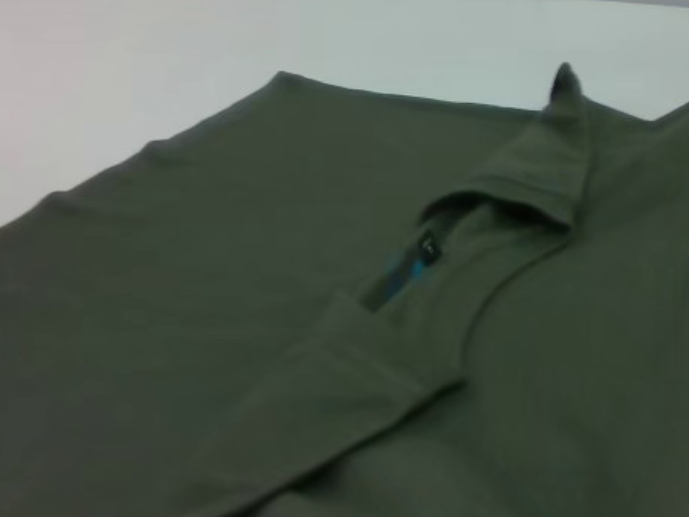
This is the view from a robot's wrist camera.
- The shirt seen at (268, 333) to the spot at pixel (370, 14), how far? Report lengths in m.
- 0.561 m
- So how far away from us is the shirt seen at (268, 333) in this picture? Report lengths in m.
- 0.419 m
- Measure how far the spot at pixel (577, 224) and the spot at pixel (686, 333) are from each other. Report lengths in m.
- 0.101 m
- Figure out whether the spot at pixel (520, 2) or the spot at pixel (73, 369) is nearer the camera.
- The spot at pixel (73, 369)
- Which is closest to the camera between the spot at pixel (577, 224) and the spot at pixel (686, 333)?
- The spot at pixel (686, 333)
